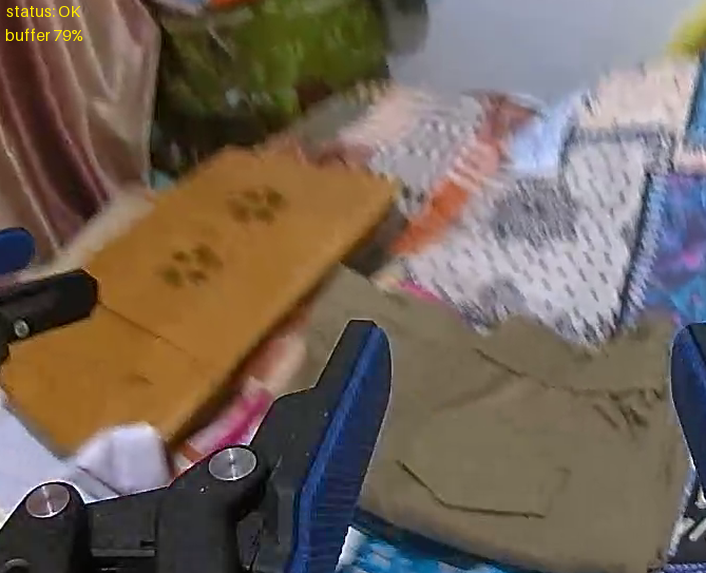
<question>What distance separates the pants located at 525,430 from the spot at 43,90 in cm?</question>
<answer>151.8 cm</answer>
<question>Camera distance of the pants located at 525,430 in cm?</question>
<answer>40.8 cm</answer>
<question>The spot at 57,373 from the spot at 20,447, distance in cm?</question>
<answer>10.3 cm</answer>
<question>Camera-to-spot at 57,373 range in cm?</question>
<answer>68.1 cm</answer>
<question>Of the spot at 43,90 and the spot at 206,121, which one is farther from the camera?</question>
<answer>The spot at 206,121</answer>
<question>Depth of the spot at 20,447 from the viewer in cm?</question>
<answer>66.9 cm</answer>
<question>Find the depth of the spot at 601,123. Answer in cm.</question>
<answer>68.7 cm</answer>
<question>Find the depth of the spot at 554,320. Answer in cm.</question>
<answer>57.0 cm</answer>
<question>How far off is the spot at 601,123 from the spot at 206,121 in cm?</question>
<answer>131.3 cm</answer>
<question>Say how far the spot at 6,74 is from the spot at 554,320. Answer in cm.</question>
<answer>144.2 cm</answer>
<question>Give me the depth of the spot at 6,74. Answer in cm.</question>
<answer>139.7 cm</answer>
